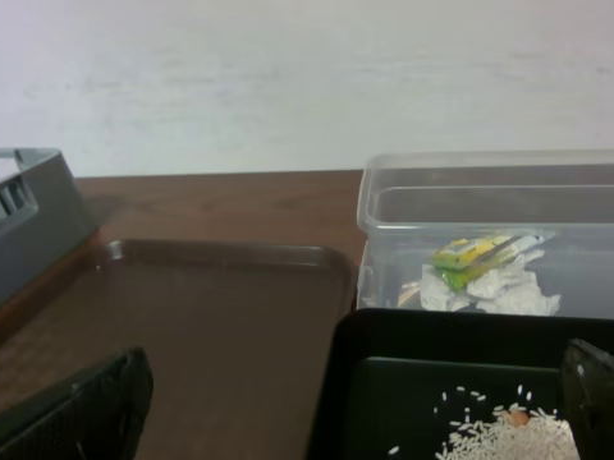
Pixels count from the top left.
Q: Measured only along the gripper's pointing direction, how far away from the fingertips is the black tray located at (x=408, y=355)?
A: roughly 168 millimeters
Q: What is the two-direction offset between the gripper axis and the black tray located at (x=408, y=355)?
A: right by 45 millimeters, down by 142 millimeters
